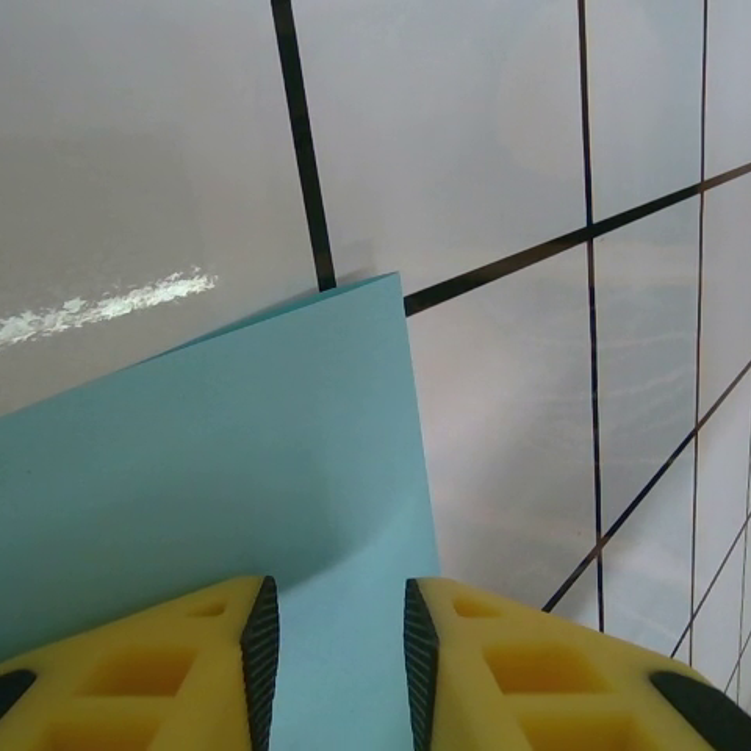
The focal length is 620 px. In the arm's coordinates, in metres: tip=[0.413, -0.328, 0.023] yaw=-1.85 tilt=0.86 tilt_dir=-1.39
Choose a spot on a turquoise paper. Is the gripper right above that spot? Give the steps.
Turquoise paper: pixel (257, 449)
Spot straight below the gripper: (289, 581)
Offset right in the picture: about -0.007 m
Offset up in the picture: about 0.023 m
Picture right, in the arm's axes = (cos(yaw), sin(yaw)) = (cos(-1.85), sin(-1.85)) = (-0.276, -0.961)
Picture up, in the arm's axes = (-sin(yaw), cos(yaw)) = (0.961, -0.276)
Move = offset right * picture right + offset up * picture up = -0.007 * (-0.276, -0.961) + 0.023 * (0.961, -0.276) = (0.024, 0.000) m
Target = tip + move = (0.413, -0.328) + (0.024, 0.000) = (0.437, -0.328) m
Distance to move = sqrt(0.024^2 + 0.000^2) = 0.024 m
Lined up (within 0.02 m)? 0.024 >= 0.02, so no
